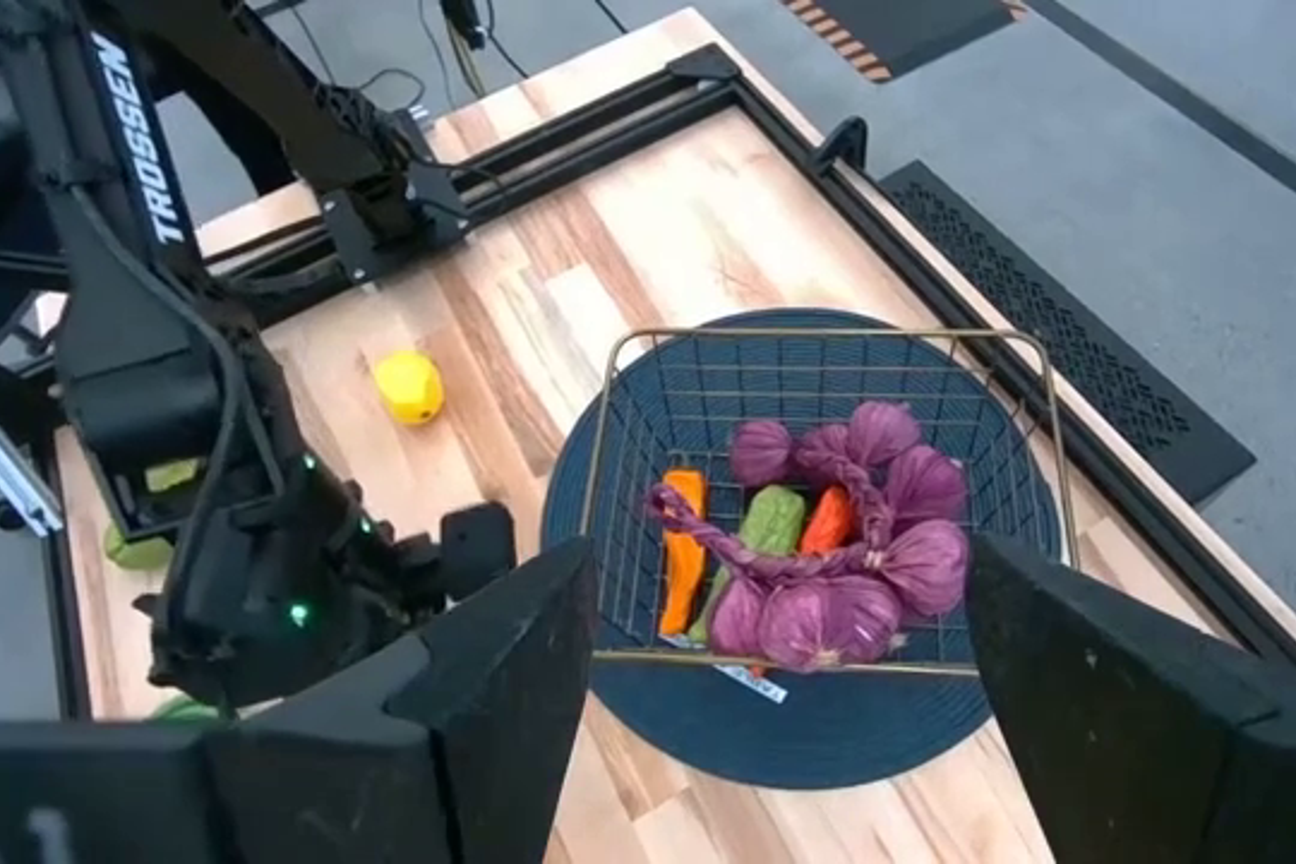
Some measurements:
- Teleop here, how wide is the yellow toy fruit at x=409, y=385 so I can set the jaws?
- 4.8 cm
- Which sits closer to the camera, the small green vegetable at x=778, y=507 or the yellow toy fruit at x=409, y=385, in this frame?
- the small green vegetable
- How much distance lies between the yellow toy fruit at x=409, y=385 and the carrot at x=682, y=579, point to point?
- 28.6 cm
